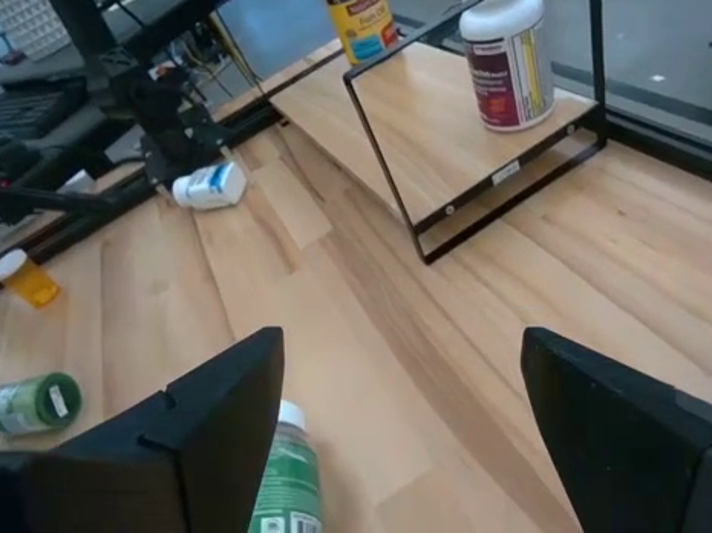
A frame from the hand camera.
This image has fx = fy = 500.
How far does the hand need to go straight ahead to be even with the white magenta-labelled bottle @ (x=499, y=26)?
[A] 94 millimetres [B] 51 millimetres [C] 172 millimetres [D] 315 millimetres
D
Is the white magenta-labelled bottle @ (x=499, y=26) sitting left or right of the fingertips?
[A] right [B] left
A
Tell me whether the white magenta-labelled bottle @ (x=499, y=26) is above or below the gripper axis in the wrist view, and how far.
[A] 89 millimetres up [B] 89 millimetres down
A
